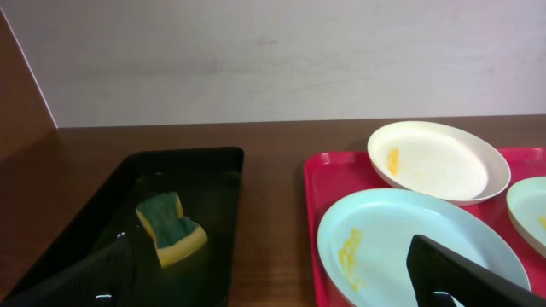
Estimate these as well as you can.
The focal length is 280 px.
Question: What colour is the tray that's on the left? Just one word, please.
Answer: Black

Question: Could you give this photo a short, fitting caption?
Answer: Plates with yellow smears sit on one tray, while a small striped item rests in another.

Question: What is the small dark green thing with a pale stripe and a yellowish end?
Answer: It looks like a folded piece of cloth or a sponge.

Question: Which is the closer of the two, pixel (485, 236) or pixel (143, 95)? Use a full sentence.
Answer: Pixel (485, 236) and pixel (143, 95) differ in depth, and the closer of them is pixel (485, 236).

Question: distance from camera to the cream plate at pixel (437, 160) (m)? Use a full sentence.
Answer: The cream plate at pixel (437, 160) appears at a camera distance of 0.428 m.

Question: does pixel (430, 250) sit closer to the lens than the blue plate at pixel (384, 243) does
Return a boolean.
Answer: true

